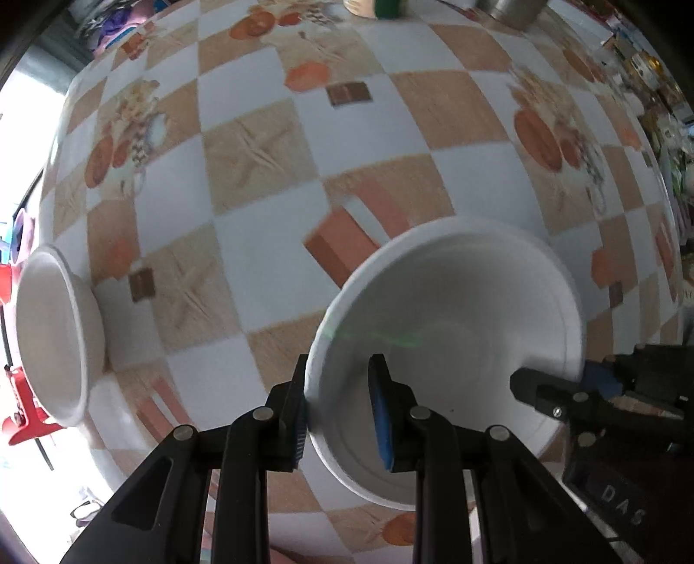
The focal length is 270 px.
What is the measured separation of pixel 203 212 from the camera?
0.125 metres

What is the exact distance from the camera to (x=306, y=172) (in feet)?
0.400

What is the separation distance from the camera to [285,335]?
126 millimetres

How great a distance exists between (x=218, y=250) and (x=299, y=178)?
55 mm

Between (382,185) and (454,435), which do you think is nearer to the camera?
(454,435)

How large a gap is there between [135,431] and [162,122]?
0.221m

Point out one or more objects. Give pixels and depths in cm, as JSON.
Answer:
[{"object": "checkered desk", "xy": [269, 226], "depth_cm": 12.4}, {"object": "white bowl", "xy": [451, 317], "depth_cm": 13.3}]

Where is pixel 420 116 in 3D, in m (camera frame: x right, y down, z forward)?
(0.043, -0.097, 0.117)

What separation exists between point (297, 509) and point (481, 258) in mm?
182

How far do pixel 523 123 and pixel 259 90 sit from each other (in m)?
0.166

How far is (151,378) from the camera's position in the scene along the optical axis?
0.131 m

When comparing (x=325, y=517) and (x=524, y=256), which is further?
(x=325, y=517)

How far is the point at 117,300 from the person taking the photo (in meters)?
0.129

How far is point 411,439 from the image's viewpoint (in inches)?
2.98

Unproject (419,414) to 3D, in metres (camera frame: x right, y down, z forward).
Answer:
(0.025, 0.039, 0.079)

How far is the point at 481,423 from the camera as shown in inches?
5.01

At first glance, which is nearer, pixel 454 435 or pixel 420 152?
pixel 454 435

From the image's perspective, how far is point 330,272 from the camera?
124mm
